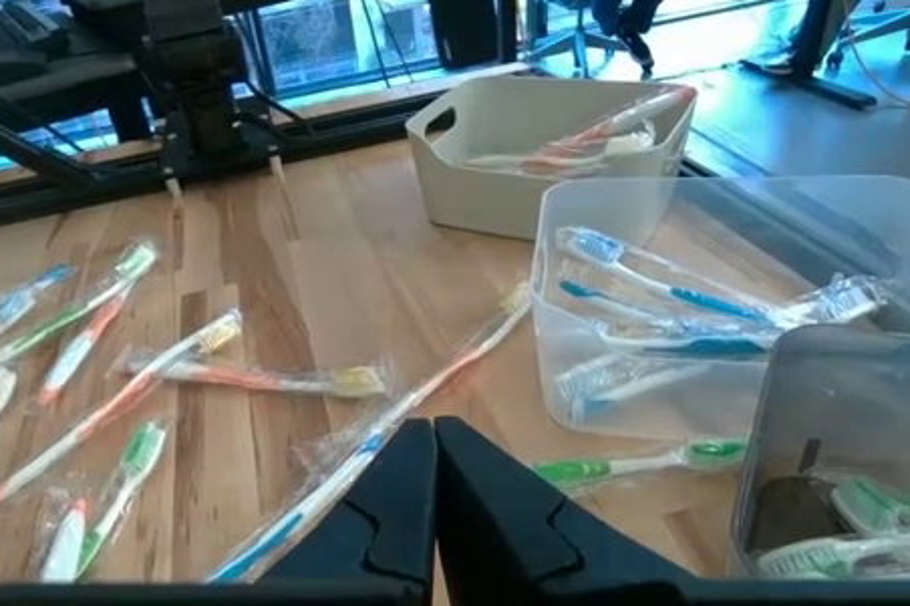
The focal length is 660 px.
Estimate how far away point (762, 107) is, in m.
2.789
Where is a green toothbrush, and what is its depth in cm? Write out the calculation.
Location: (139, 458)
Endpoints: (79, 565), (158, 427)
Size in pixels = sqrt((158 - 79)^2 + (565 - 427)^2) = 159 px
Real size: about 8.1 cm
Depth = focal length * real size / size in pixels = 660 * 8.1 / 159 = 33.6 cm
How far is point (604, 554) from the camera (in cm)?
6.2
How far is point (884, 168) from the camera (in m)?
2.220
